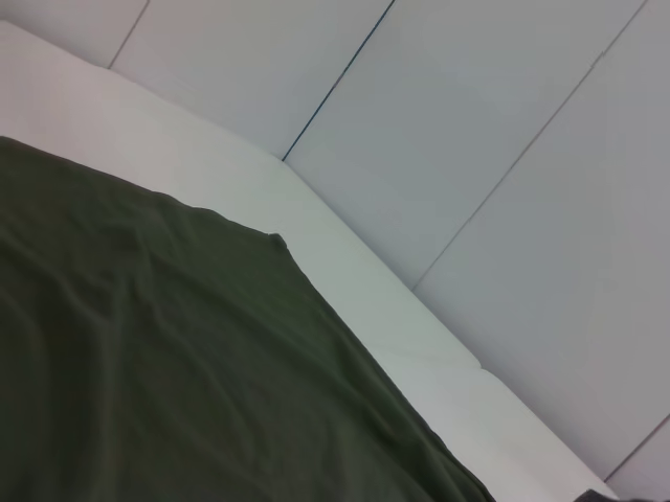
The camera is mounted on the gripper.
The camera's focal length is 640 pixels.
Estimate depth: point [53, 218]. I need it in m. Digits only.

0.453

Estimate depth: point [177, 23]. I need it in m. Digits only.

0.948

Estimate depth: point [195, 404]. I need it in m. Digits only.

0.372

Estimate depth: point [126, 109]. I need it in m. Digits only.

0.820

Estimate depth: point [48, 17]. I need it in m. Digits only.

0.839

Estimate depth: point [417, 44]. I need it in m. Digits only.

1.080

